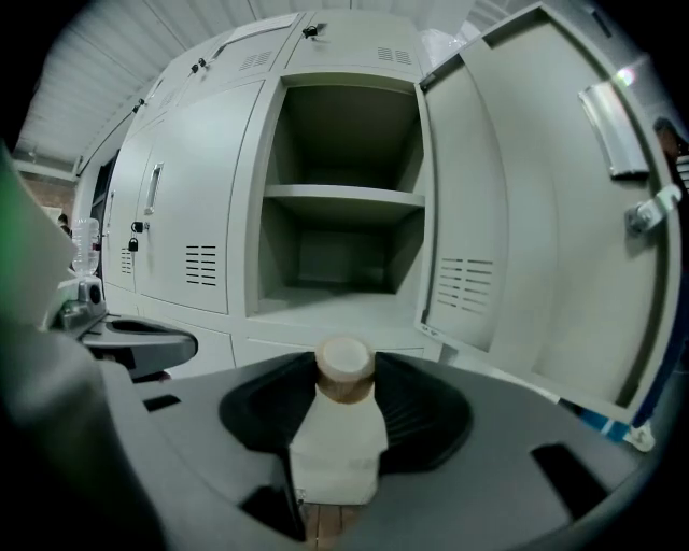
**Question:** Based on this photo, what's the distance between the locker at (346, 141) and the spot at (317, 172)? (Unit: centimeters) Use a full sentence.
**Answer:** distance from the locker at (346, 141) to the spot at (317, 172) is roughly 20.2 cm

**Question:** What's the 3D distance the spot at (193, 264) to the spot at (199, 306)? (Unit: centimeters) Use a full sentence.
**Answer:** Going straight from the spot at (193, 264) to the spot at (199, 306) covers 6.7 cm.

